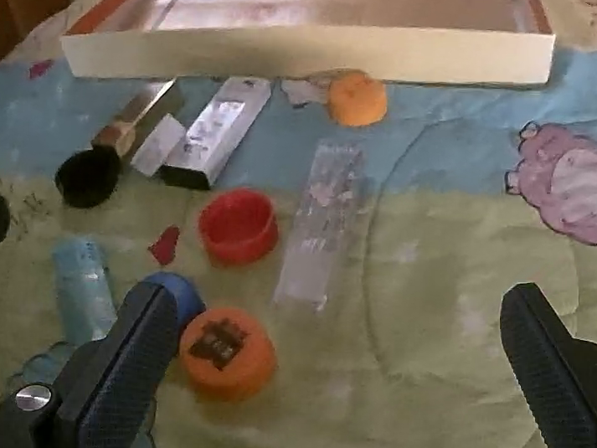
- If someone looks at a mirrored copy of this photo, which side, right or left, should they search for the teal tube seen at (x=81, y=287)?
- Right
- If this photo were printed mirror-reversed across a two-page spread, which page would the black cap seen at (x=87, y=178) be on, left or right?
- Right
